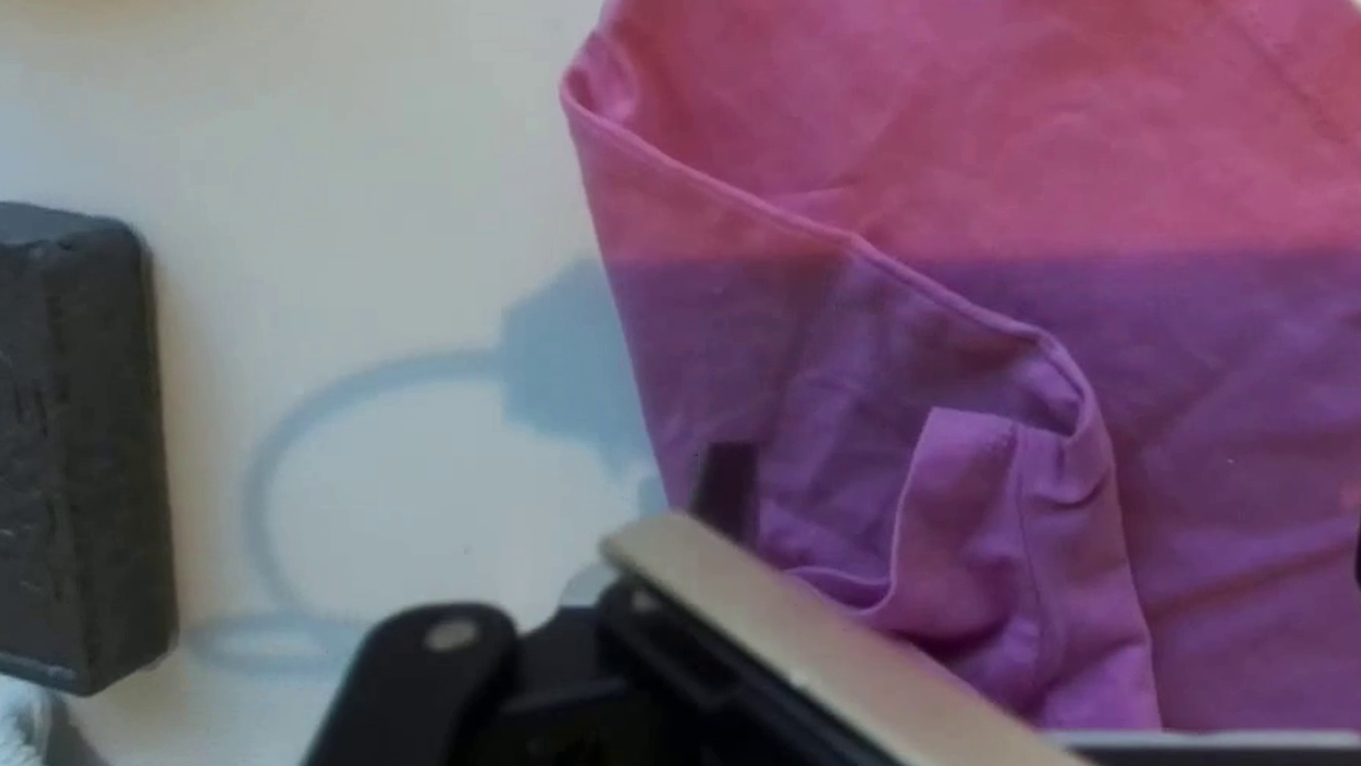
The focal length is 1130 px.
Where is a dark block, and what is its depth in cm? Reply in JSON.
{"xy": [26, 302], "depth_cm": 27.1}
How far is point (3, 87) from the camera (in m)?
0.29
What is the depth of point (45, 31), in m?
0.28
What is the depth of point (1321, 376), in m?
0.22
